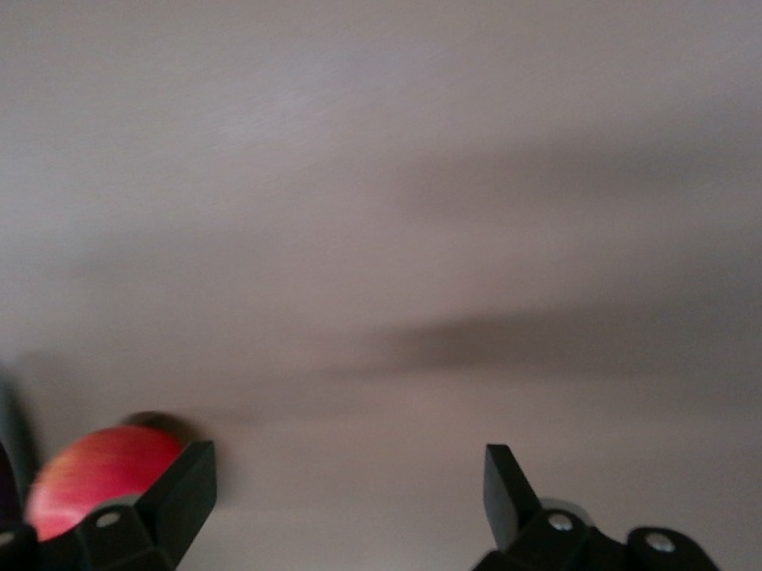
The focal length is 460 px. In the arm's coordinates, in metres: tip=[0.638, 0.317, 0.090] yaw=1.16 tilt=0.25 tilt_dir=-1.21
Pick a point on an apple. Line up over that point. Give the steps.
Apple: pixel (114, 463)
Where the gripper would land: (393, 348)
Gap right in the image ~ -0.146 m
Gap up in the image ~ -0.058 m
Image right, in the arm's axes = (cos(yaw), sin(yaw)) = (cos(1.16), sin(1.16)) = (0.399, 0.917)
Image up, in the arm's axes = (-sin(yaw), cos(yaw)) = (-0.917, 0.399)
Move = gap right * image right + gap up * image up = -0.146 * (0.399, 0.917) + (-0.058) * (-0.917, 0.399) = (-0.005, -0.157) m
Goal = tip + move = (0.638, 0.317) + (-0.005, -0.157) = (0.633, 0.160) m
Length of the move = sqrt((-0.005)**2 + (-0.157)**2) = 0.157 m
Lined up before moving (within 0.02 m)? 0.157 >= 0.02, so no
